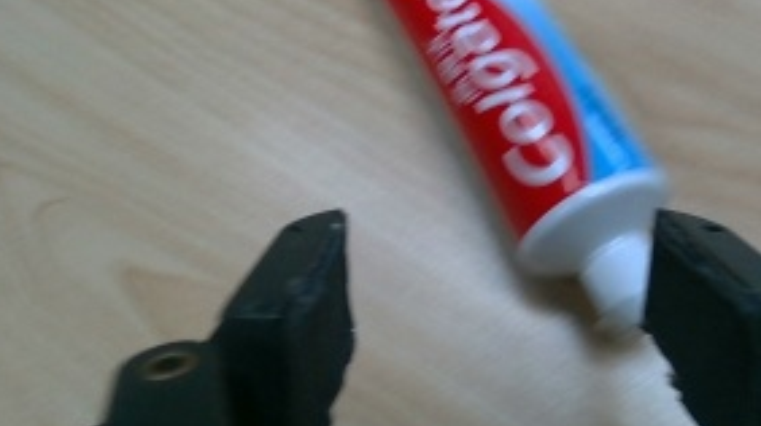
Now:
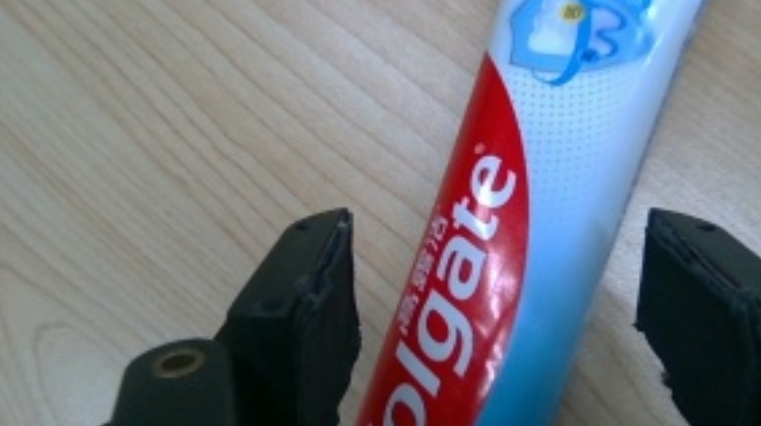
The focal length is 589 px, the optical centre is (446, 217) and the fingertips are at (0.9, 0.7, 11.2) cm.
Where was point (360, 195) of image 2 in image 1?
[324, 69]
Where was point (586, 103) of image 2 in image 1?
out of view
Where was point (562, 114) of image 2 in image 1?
out of view
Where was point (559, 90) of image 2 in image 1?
out of view
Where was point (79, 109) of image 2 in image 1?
[79, 45]
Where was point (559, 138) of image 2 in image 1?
out of view
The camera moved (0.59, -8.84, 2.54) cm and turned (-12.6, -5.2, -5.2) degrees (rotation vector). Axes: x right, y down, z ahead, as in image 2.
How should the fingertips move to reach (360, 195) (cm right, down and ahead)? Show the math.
Match in image 1: (324, 69)
Lens distortion: small
Corrected for the turn = (324, 69) rotated by (12.6, 5.2, 5.2) degrees = (392, -85)
Parallax in y = -85 - 195 = -280 px
Pixels from centre = -85 - 217 = -302 px
Depth = (focal length * move down - pixels from centre * move ahead) / parallax = (589 * (-8.84) - (-302) * 2.54) / (-280) = (-5206.76 - (-767.08)) / (-280) = -4439.68 / (-280) = 15.9 cm
Right of the camera = (x - centre x) * depth / focal length = (360 - 446) * 15.9 / 589 = -2.3 cm
Down from the camera = (y - centre y) * depth / focal length = (195 - 217) * 15.9 / 589 = -0.6 cm
From the fingertips = (right, down, depth) - fingertips = (-2.3, -0.6, 15.9) - (0.9, 0.7, 11.2) = (-3.2, -1.3, 4.7) cm
Between the fingers? no
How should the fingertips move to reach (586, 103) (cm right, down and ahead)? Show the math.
Match in image 1: out of view, so can't triangulate
Depth by eye ≈ 12.3 cm
Right of the camera = (x - centre x) * depth / focal length = (586 - 446) * 12.3 / 589 = 2.9 cm
Down from the camera = (y - centre y) * depth / focal length = (103 - 217) * 12.3 / 589 = -2.4 cm
From the fingertips = (right, down, depth) - fingertips = (2.9, -2.4, 12.3) - (0.9, 0.7, 11.2) = (2.0, -3.1, 1.1) cm
Between the fingers? no
